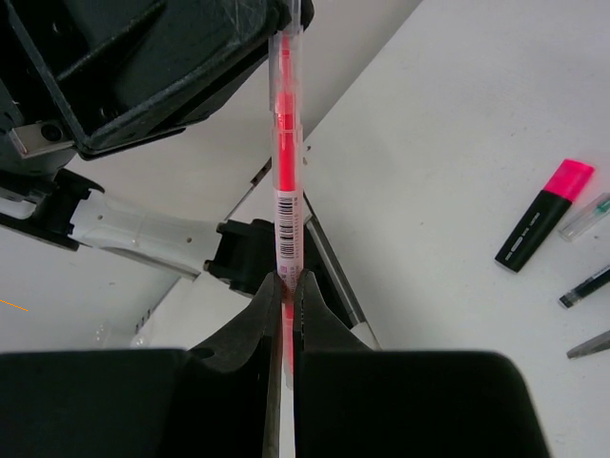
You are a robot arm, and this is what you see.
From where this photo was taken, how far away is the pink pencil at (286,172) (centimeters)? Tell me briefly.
It's 12.3 cm away.
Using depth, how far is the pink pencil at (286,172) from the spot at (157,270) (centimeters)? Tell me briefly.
Approximately 77.8 cm.
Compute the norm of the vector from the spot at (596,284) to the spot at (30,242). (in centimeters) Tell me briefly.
~84.6 cm
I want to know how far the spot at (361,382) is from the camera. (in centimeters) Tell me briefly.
Around 3.2 cm.
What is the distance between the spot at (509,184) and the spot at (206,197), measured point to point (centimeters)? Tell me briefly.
Close to 56.6 cm.
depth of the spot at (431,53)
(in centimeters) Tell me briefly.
52.3 cm.
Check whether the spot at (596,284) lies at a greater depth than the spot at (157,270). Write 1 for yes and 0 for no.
0
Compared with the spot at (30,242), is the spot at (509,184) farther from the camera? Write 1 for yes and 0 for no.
0
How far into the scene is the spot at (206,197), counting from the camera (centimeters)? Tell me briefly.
It's about 76.3 cm away.
